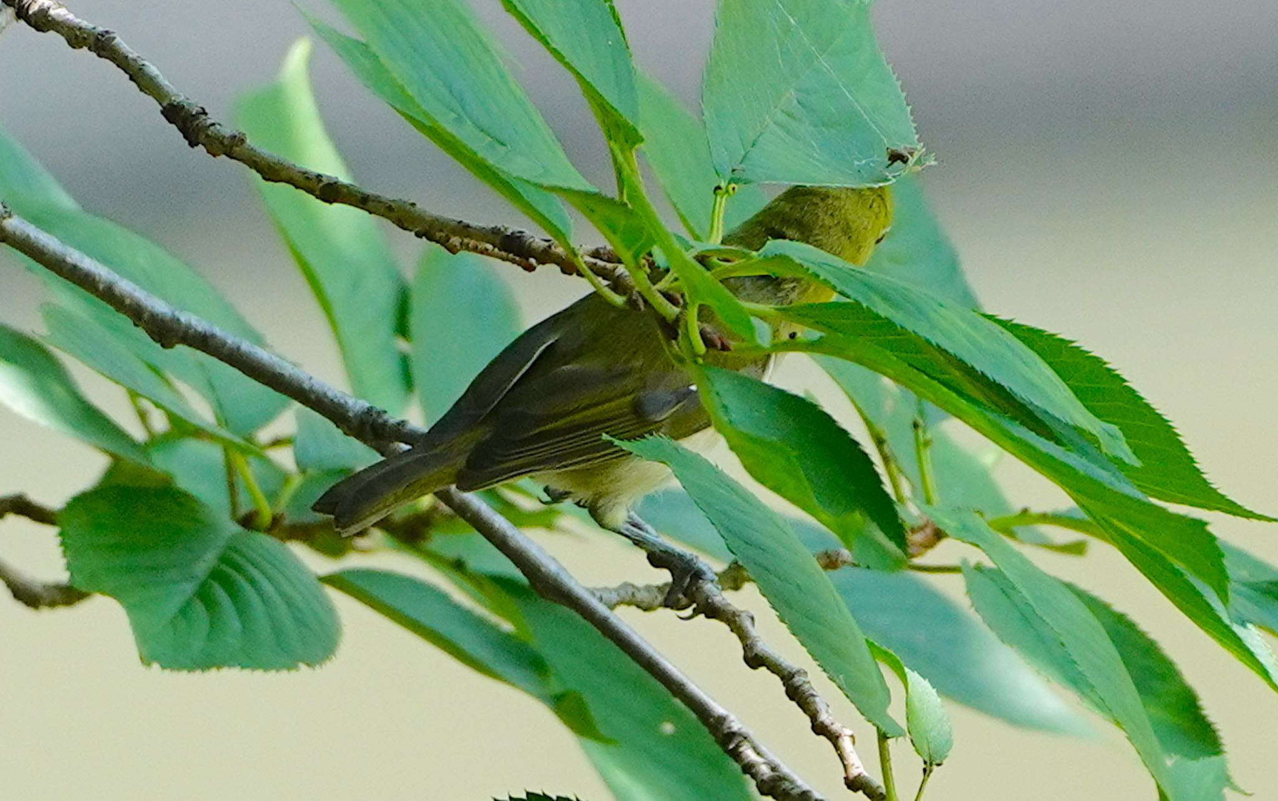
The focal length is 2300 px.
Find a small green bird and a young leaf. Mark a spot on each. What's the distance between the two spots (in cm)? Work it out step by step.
Small green bird: at (599, 386), depth ≈ 43.5 cm
Young leaf: at (330, 234), depth ≈ 40.2 cm
Offset across the image ≈ 5.4 cm
Depth offset = 43.5 − 40.2 = 3.3 cm
Straight-line distance = √(offset across the image² + depth offset²) = √(5.4² + 3.3²) = 6.3 cm
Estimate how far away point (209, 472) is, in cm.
38.4
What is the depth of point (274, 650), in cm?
31.6
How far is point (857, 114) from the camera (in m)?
0.294
